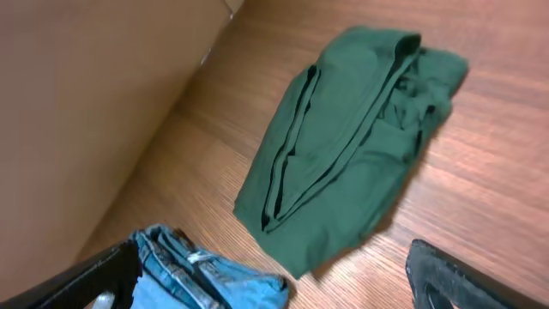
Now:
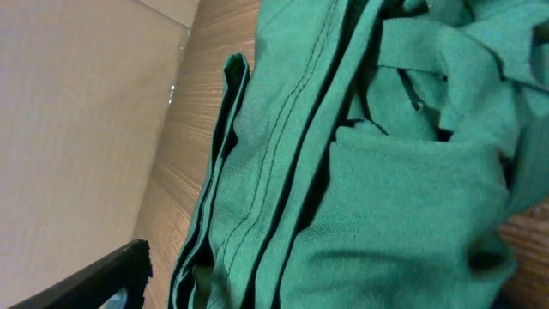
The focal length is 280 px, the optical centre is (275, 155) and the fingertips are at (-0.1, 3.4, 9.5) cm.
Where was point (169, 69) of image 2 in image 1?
[211, 37]
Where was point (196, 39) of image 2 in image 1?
[239, 24]
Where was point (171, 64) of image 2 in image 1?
[215, 31]
